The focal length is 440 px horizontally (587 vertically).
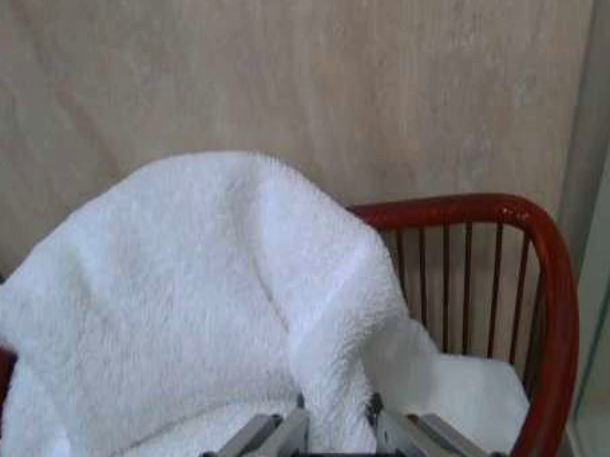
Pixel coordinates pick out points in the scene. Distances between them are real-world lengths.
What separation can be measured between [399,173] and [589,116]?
13.3 centimetres

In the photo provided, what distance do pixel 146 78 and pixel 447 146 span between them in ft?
0.76

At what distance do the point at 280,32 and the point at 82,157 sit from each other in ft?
0.62

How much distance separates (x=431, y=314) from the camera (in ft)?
1.29

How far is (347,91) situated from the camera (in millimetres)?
324

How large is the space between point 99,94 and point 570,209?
0.36 metres

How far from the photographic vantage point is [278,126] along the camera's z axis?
34.1 centimetres

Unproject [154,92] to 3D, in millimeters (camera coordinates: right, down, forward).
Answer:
(-114, -77, 336)

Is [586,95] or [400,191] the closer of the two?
[586,95]

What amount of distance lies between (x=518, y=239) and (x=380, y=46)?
15.4 cm

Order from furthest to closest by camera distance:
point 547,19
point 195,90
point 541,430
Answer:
1. point 195,90
2. point 547,19
3. point 541,430

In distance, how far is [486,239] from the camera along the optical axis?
1.122 ft

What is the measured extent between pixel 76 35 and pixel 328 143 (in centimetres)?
19.1

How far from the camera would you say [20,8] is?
31.3cm

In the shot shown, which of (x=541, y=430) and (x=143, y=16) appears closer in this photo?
(x=541, y=430)

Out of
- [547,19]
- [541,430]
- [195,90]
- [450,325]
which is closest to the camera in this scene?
[541,430]

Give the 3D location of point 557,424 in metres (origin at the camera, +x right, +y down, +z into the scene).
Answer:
(0.142, 0.082, 0.233)

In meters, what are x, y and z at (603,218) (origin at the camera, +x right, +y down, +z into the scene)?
(0.219, -0.006, 0.310)

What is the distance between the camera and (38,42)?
324 mm

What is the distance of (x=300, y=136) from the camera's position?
1.130 ft

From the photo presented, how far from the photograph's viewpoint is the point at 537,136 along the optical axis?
12.89 inches

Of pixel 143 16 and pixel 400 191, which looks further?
pixel 400 191

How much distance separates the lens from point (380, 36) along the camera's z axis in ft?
0.99
